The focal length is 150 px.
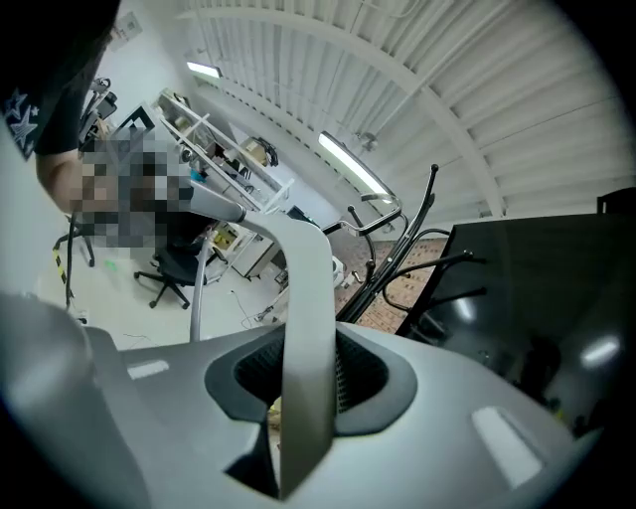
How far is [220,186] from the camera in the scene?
3048mm

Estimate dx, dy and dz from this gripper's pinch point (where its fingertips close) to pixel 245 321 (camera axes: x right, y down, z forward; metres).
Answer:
(-0.973, 0.960, 1.798)

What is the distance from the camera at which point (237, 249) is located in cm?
192.1

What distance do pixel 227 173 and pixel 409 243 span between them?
237.6 cm

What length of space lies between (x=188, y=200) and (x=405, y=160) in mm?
1985

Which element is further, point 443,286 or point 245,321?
point 245,321

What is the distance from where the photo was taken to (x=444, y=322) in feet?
0.864

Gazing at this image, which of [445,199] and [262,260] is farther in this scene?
[262,260]

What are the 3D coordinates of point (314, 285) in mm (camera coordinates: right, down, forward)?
(-1, 23, 97)

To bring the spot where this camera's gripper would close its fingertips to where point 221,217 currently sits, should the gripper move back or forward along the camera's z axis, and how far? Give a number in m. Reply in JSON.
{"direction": "forward", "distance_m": 0.040}

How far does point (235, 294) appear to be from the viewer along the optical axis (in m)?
2.287

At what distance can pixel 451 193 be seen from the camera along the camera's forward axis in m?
1.268

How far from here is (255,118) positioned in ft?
7.206

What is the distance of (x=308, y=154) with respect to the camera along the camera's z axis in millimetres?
2375

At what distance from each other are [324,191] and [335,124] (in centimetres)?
109.4

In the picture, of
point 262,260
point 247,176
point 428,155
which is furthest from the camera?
point 247,176

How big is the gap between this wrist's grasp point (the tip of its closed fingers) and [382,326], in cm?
149.4

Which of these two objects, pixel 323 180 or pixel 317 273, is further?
pixel 323 180

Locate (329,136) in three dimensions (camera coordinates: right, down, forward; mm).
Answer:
(151, -1213, 1386)

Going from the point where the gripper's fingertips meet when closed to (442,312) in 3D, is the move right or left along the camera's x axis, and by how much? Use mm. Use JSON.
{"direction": "right", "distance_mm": 313}

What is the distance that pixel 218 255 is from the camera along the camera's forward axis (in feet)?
4.455

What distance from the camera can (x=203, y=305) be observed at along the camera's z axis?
1511 millimetres

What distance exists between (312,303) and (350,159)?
5.708 feet

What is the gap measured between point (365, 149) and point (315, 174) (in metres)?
1.259

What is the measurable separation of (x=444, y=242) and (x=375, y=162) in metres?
1.303

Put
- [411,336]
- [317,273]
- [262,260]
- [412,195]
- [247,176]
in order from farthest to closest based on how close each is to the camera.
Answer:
1. [247,176]
2. [262,260]
3. [412,195]
4. [411,336]
5. [317,273]

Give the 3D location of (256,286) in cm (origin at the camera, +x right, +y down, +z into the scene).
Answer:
(-132.4, 83.4, 323.7)
